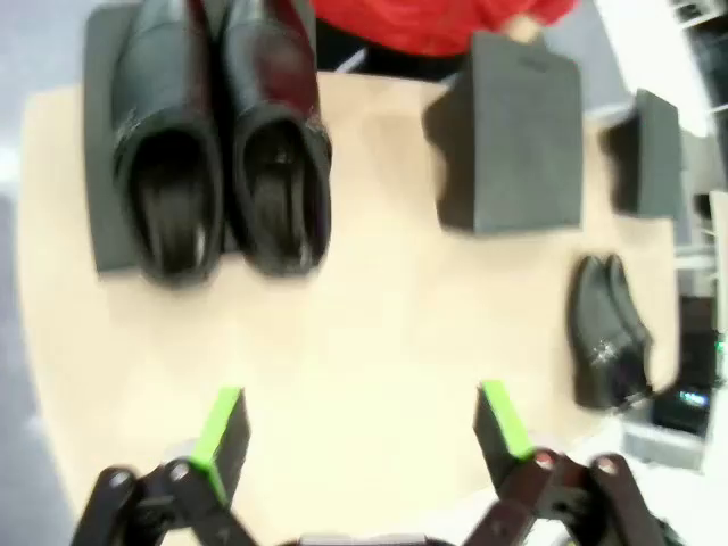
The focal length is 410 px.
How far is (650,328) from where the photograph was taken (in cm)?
74.4

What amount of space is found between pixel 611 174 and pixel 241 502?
806 millimetres

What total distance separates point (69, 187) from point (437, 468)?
0.555 meters

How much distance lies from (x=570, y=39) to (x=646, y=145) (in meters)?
1.846

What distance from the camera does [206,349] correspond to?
39.5 cm

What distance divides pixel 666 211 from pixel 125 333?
3.001 feet

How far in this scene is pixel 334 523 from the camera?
1.473 ft

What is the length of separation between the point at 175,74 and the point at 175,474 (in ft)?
0.844

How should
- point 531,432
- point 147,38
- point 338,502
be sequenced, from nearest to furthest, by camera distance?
point 147,38, point 338,502, point 531,432

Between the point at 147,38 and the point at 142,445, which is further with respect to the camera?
the point at 142,445

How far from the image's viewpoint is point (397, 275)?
487 mm

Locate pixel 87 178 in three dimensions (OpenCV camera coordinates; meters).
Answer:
(-0.229, -0.084, 0.282)

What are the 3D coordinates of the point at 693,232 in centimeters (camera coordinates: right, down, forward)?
(250.2, -35.4, 240.5)

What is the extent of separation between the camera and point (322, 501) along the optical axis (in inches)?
17.46

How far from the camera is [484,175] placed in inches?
17.60

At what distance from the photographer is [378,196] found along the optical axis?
479 millimetres

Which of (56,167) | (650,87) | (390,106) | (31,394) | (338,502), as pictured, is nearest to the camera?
(56,167)

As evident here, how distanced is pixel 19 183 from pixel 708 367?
6.869ft

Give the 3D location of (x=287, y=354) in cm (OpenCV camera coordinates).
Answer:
(-8.1, 8.0, 43.0)

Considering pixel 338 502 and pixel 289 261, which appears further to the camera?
pixel 338 502

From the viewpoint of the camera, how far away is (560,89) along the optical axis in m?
0.470

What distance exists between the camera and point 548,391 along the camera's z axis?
1.963 feet

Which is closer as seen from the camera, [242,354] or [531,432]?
[242,354]
